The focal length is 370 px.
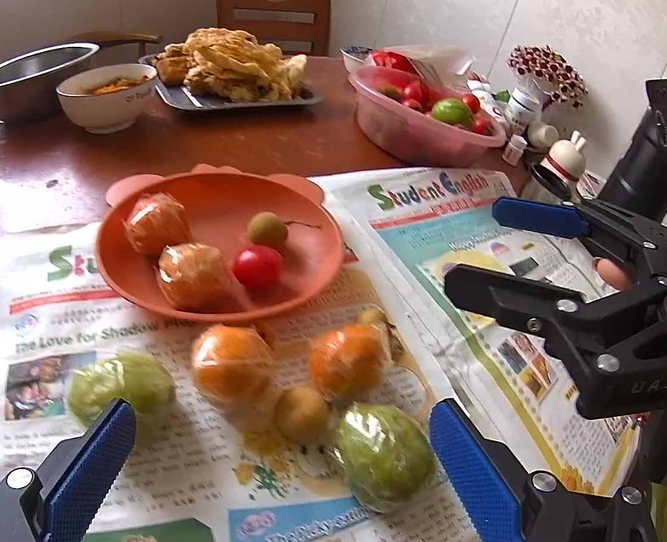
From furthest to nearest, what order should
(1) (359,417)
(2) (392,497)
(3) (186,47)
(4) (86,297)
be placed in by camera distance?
(3) (186,47) > (4) (86,297) > (1) (359,417) > (2) (392,497)

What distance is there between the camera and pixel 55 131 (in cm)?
31.0

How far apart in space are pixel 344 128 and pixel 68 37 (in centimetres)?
99.7

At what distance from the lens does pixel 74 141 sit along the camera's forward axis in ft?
0.989

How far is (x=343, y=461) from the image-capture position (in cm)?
14.5

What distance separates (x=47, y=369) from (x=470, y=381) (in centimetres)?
25.7

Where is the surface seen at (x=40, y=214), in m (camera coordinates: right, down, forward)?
(-0.232, -0.053, 0.223)

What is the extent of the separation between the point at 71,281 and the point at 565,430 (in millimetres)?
361

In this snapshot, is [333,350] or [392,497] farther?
[333,350]

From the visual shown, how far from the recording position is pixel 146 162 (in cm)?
29.8

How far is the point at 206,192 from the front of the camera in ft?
0.844

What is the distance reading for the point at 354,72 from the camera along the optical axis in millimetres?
398

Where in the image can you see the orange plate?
(317, 277)

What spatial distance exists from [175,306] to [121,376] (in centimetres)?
6.5

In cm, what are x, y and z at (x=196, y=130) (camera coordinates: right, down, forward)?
(-14.2, -15.6, 35.6)

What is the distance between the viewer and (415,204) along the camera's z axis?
346 mm

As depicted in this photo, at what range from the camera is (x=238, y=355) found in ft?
0.492

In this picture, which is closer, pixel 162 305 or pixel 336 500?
pixel 336 500
